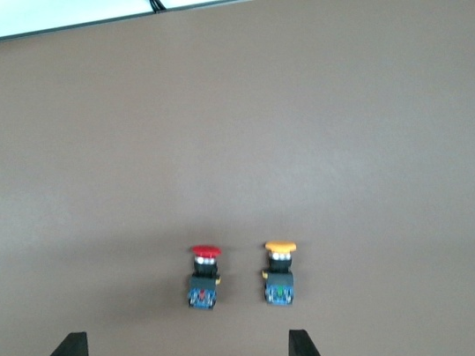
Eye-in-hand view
> Looking down the gripper's axis, how far ahead of the tips is the red-capped button at column 207, row 251? No need to be exact.
Roughly 274 mm
> Exercise: find the lateral displacement from the fingertips to the red-capped button at column 207, row 251. No need to be exact.
9 mm to the right
